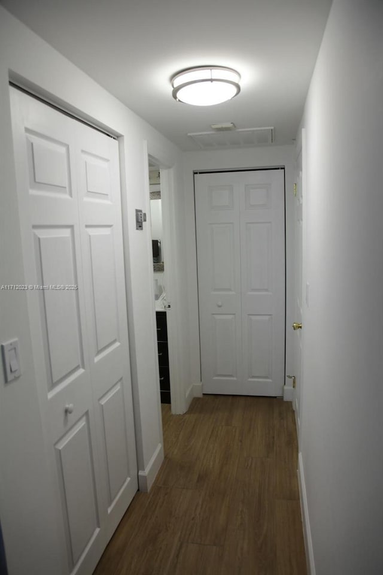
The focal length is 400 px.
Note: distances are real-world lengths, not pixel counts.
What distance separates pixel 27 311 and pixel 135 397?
1.17 metres

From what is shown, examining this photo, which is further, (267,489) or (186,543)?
(267,489)

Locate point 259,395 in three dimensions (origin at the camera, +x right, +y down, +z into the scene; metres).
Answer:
(0.63, 1.00, 3.72)

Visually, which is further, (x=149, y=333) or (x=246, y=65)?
(x=149, y=333)

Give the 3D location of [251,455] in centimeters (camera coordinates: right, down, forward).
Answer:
(41, 117, 279)

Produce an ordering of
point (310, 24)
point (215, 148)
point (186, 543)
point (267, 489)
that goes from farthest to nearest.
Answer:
point (215, 148), point (267, 489), point (186, 543), point (310, 24)

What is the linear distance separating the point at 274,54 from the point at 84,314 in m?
1.34

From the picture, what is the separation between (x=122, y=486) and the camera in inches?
87.5

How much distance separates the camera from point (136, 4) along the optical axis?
120 centimetres

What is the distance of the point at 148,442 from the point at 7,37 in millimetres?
2166

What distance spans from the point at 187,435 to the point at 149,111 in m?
2.31

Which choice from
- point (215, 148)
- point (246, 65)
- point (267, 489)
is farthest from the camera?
point (215, 148)

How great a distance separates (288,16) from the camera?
1.29 metres

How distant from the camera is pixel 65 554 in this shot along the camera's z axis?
1.61m

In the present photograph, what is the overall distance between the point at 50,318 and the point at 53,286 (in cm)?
13

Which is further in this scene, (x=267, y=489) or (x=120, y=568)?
(x=267, y=489)

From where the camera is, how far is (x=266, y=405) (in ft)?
11.7

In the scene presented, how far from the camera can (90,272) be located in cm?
185

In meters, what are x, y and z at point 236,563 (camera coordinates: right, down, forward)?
(0.21, 1.31, 1.90)

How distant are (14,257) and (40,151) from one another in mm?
455

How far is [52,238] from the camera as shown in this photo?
1.55 m

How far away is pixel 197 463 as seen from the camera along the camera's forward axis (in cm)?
273

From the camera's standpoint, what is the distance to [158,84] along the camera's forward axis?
1.88 metres
